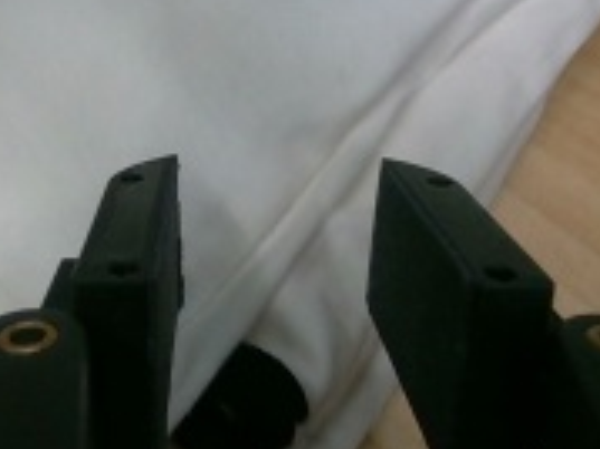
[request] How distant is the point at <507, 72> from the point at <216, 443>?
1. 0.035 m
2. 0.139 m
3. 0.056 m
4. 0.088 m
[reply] 4.
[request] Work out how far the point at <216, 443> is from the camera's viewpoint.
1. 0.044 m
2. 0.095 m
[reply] 2.
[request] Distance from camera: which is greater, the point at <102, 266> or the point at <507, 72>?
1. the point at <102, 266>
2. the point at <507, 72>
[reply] 2.
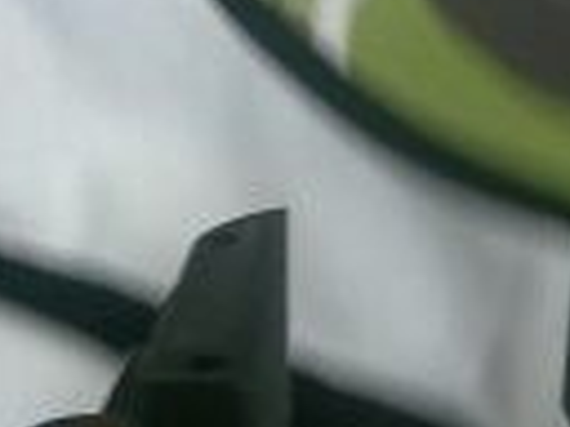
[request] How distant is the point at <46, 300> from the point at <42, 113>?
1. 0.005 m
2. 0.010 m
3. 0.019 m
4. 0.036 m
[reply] 4.
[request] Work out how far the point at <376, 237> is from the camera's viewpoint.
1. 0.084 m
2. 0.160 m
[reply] 2.
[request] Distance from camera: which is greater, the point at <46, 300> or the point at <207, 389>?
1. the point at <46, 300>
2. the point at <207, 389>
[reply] 1.
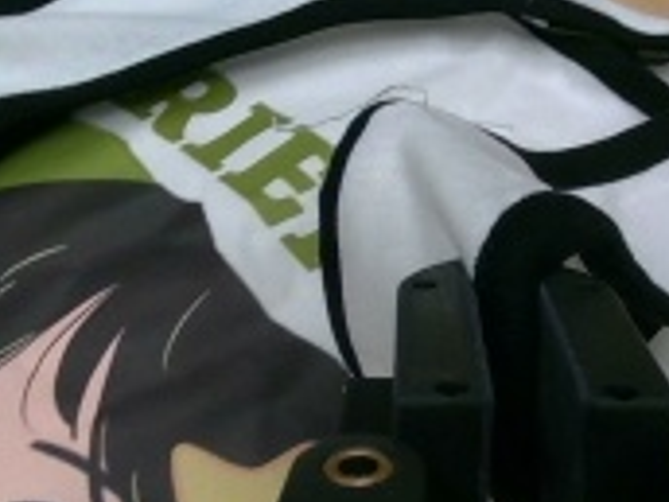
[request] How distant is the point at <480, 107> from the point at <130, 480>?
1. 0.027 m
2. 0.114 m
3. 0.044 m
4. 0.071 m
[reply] 2.
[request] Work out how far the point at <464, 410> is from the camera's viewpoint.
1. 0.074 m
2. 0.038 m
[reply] 1.
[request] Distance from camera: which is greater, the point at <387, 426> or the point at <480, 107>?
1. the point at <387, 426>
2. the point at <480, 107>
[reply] 2.
